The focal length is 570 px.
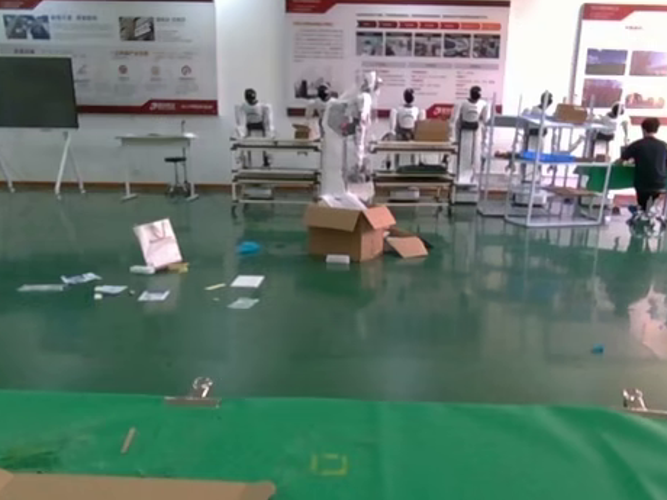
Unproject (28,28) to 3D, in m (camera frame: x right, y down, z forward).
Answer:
(-3.180, -2.307, 6.229)

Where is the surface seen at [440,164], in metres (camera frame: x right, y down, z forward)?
(1.268, -1.006, 6.766)

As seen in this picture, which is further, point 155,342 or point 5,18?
point 5,18

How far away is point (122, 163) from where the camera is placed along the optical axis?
21.900ft

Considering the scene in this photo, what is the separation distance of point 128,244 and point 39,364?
7.384 ft

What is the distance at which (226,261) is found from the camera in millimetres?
4647

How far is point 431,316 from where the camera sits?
3526mm

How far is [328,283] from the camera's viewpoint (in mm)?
4179

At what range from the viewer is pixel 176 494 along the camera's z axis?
0.560m

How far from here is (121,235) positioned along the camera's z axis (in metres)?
5.191

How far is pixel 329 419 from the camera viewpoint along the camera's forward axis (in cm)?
71.1

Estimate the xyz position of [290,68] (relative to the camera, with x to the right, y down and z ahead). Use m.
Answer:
(-0.454, -1.949, 6.313)

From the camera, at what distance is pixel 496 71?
6226 mm

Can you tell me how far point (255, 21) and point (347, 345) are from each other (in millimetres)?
4371

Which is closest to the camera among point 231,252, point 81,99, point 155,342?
point 155,342

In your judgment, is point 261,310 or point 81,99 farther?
point 81,99

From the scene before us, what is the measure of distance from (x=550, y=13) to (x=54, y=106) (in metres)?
5.406

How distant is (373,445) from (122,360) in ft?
8.213

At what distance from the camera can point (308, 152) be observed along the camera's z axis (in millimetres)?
6657

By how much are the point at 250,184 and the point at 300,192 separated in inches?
23.59

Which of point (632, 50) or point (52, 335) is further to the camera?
point (632, 50)

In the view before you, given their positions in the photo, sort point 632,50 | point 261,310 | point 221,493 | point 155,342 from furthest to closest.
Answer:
point 632,50, point 261,310, point 155,342, point 221,493

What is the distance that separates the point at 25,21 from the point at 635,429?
23.257ft
